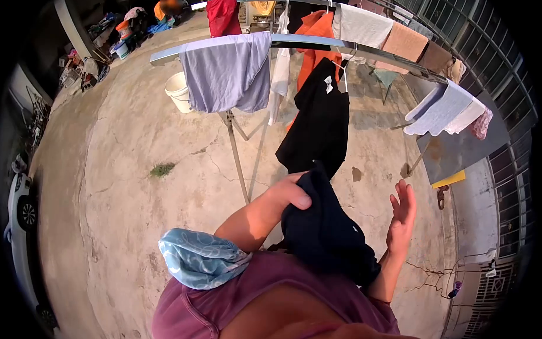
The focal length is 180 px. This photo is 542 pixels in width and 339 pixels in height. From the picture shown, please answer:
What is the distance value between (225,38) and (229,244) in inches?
15.46

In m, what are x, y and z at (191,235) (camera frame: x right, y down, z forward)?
(-0.103, 0.086, 0.206)

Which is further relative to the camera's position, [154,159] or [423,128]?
[154,159]

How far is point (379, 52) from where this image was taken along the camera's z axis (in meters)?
2.07

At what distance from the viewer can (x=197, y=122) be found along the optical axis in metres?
1.65

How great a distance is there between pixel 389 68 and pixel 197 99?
1.14 metres

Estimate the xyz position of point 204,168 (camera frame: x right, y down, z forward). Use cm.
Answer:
(-57.7, -1.1, 147.7)

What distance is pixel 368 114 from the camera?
5.730ft

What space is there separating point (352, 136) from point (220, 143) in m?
1.28

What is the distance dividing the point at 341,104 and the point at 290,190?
1.024ft

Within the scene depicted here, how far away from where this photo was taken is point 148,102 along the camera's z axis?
5.691ft

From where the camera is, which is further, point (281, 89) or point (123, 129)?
point (123, 129)

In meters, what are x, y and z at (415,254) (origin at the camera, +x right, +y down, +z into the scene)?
(1.465, 0.857, 1.214)

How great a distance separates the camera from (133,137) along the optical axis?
1.56m

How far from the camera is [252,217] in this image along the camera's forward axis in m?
0.32

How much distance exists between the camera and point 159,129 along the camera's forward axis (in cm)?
160.6

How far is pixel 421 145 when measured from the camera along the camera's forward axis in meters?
1.58

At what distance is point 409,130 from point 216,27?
1025 millimetres

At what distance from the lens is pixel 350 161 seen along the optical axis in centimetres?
156.1

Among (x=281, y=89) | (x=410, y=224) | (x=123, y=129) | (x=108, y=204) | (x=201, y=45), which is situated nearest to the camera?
(x=410, y=224)

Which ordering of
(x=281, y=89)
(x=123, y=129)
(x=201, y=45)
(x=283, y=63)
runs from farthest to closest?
(x=123, y=129) > (x=281, y=89) > (x=283, y=63) > (x=201, y=45)

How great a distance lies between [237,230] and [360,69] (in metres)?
2.59

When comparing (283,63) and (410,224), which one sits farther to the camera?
(283,63)
